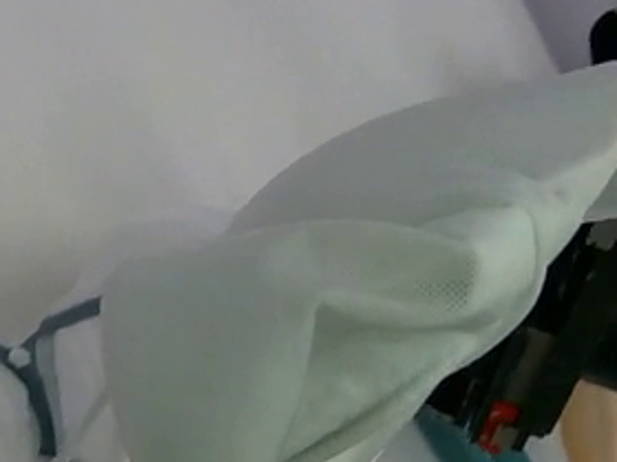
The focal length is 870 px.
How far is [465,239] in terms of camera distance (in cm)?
10.9

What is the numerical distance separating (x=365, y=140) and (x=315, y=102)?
51.5 centimetres

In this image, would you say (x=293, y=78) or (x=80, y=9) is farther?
(x=293, y=78)

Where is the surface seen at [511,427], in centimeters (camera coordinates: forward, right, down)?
(27.1, 6.3, 6.2)

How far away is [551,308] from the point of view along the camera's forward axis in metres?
0.258

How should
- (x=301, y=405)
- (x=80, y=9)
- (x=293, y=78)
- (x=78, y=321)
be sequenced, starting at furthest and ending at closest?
1. (x=293, y=78)
2. (x=80, y=9)
3. (x=78, y=321)
4. (x=301, y=405)

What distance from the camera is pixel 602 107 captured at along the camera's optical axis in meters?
0.130

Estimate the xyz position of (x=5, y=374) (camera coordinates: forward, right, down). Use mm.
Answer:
(412, -150, 71)

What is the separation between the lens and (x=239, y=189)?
563mm

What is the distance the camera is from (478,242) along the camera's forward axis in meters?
0.109

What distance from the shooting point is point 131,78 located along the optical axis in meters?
0.546

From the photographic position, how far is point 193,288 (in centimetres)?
10.0

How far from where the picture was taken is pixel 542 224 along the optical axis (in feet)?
0.393

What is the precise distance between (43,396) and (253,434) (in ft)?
1.097

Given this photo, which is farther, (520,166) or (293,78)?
(293,78)

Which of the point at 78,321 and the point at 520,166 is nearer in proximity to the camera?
the point at 520,166

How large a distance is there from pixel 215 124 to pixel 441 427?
244mm

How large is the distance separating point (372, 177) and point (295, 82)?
0.524 m

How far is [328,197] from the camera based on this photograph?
4.86 inches

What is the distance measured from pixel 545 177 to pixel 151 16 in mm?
495

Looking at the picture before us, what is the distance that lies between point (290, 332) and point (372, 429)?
0.079ft

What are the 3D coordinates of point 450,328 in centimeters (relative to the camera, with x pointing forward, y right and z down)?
(11.1, 1.8, 1.3)

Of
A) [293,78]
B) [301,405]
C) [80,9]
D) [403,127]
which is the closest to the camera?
[301,405]
